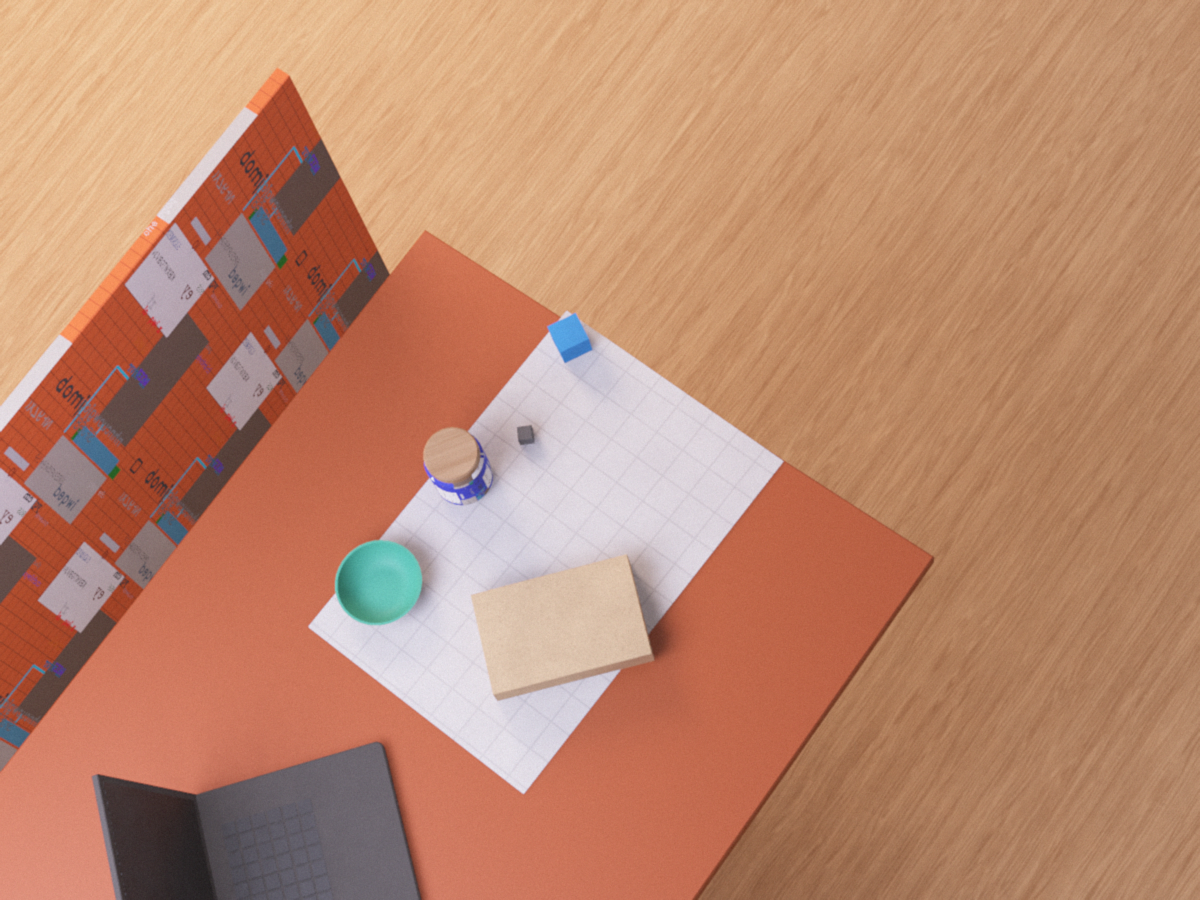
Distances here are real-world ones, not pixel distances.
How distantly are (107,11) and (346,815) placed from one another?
72.94 inches

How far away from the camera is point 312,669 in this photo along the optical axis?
2804mm

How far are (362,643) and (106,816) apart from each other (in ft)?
1.32

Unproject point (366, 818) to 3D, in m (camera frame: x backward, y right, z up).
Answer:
(-2.725, -0.276, -0.435)

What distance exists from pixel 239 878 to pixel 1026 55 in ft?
6.38

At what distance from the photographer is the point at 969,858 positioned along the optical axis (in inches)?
133.51

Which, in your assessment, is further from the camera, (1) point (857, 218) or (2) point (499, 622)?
(1) point (857, 218)

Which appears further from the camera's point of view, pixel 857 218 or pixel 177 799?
pixel 857 218

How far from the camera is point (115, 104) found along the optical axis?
396.4 centimetres

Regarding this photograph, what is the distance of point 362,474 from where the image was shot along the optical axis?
287.8 cm

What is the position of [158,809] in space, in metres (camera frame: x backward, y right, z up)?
(-2.660, -0.509, -0.415)

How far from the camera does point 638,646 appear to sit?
8.950 feet

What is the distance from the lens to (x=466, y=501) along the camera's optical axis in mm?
2829

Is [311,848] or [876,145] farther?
[876,145]

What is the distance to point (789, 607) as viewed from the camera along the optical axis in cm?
276.1

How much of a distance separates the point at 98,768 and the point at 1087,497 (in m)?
1.58

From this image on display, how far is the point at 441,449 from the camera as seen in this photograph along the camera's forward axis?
2.77 m
